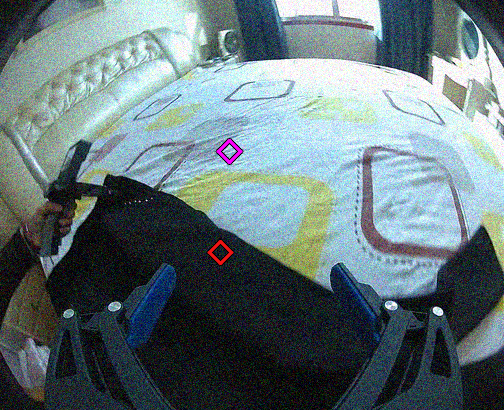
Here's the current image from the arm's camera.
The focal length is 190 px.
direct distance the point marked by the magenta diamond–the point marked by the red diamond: 23.4 cm.
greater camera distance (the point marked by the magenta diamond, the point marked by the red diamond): The point marked by the magenta diamond.
